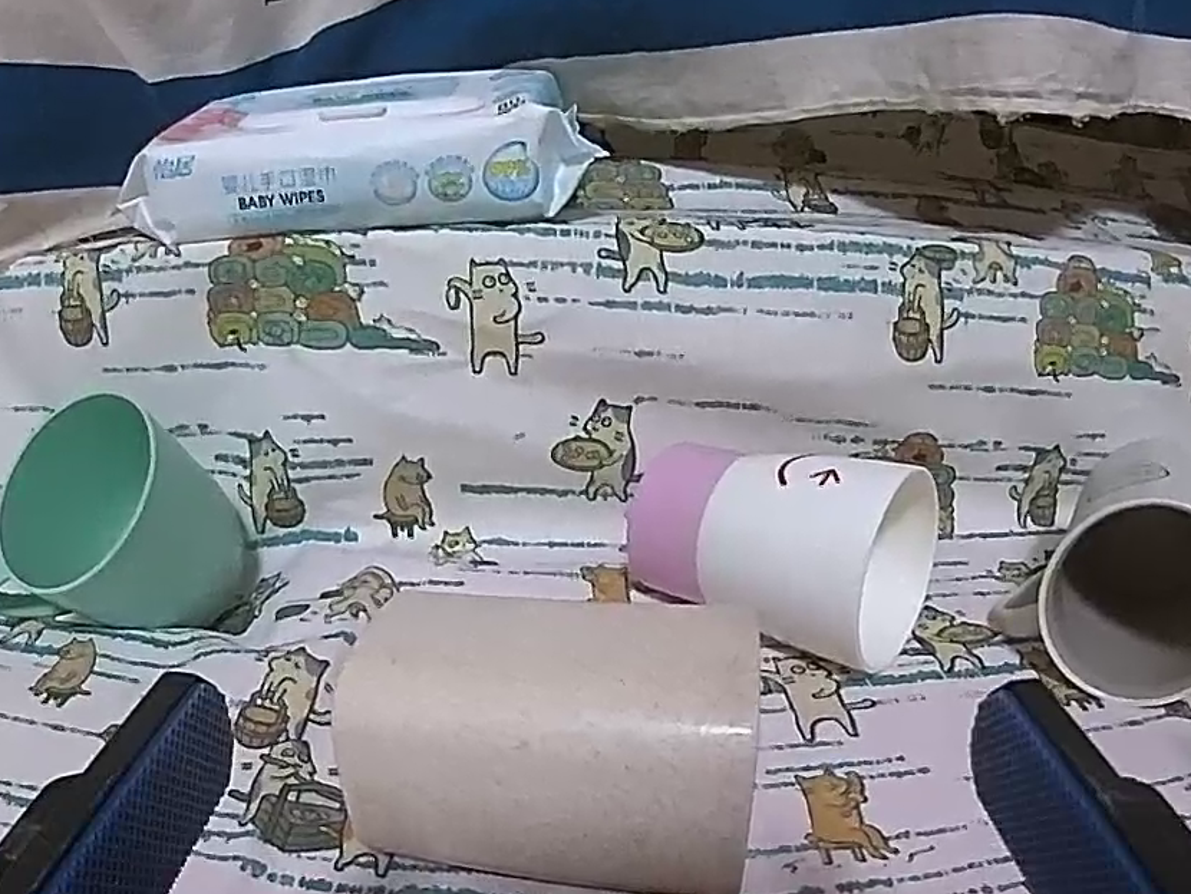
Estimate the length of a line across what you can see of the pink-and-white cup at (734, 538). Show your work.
Real span: about 12.7 cm
Opposite edges: (626, 517), (928, 577)
Apparent span = sqrt((928 - 626)^2 + (577 - 517)^2) = 308 px
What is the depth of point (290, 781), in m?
0.248
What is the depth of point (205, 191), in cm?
35.5
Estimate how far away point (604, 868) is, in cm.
20.3
